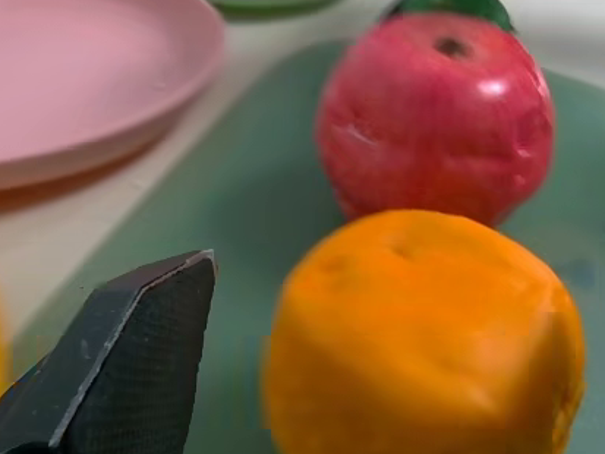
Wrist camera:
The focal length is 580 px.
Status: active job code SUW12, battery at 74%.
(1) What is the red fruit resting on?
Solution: A green surface, like a mat or tray
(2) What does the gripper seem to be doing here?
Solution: It seems to be reaching in to pick up a piece of fruit.
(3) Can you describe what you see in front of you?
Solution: An orange fruit and a shiny red fruit sit close together on a dull green surface. A pink plate is at the upper left on a pale tabletop, and a dark gripper finger reaches in from the lower left.
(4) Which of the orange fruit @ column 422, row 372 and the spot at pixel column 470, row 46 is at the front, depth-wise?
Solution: orange fruit @ column 422, row 372
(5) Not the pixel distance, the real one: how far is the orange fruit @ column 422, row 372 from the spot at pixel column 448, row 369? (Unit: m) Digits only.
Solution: 0.004
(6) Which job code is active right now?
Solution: SUW12
